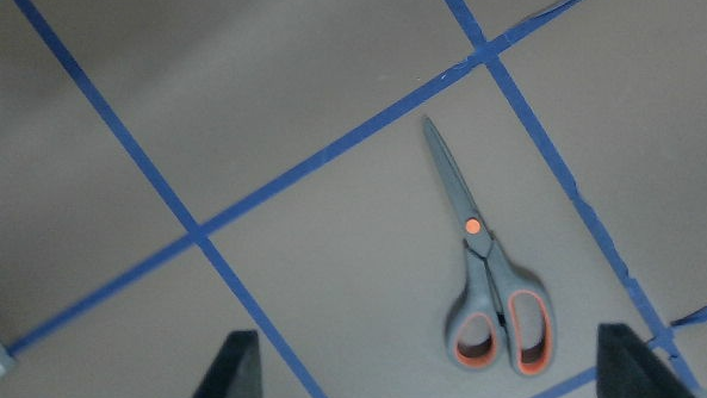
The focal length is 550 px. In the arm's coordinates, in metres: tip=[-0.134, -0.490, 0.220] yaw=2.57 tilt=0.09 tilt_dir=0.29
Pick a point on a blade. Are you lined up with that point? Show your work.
Blade: at (459, 194)
Spot straight below the gripper: (422, 168)
Gap right in the picture ≈ 0.025 m
Gap up in the picture ≈ -0.018 m
Picture right, in the arm's axes = (cos(yaw), sin(yaw)) = (cos(2.57), sin(2.57)) = (-0.841, 0.541)
Picture up, in the arm's axes = (-sin(yaw), cos(yaw)) = (-0.541, -0.841)
Move = gap right · picture right + gap up · picture up = 0.025 · (-0.841, 0.541) + (-0.018) · (-0.541, -0.841) = (-0.011, 0.029) m
Target = tip + move = (-0.134, -0.490) + (-0.011, 0.029) = (-0.145, -0.461) m
Distance to move = √((-0.011)² + 0.029²) = 0.031 m
Lined up (within 0.02 m)? 0.031 ≥ 0.02, so no
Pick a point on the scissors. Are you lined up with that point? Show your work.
Scissors: at (502, 308)
Spot straight below the gripper: (422, 168)
Gap right in the picture ≈ 0.054 m
Gap up in the picture ≈ -0.097 m
Picture right, in the arm's axes = (cos(yaw), sin(yaw)) = (cos(2.57), sin(2.57)) = (-0.841, 0.541)
Picture up, in the arm's axes = (-sin(yaw), cos(yaw)) = (-0.541, -0.841)
Move = gap right · picture right + gap up · picture up = 0.054 · (-0.841, 0.541) + (-0.097) · (-0.541, -0.841) = (0.007, 0.111) m
Target = tip + move = (-0.134, -0.490) + (0.007, 0.111) = (-0.127, -0.379) m
Distance to move = √(0.007² + 0.111²) = 0.111 m
Lined up (within 0.02 m)? 0.111 ≥ 0.02, so no
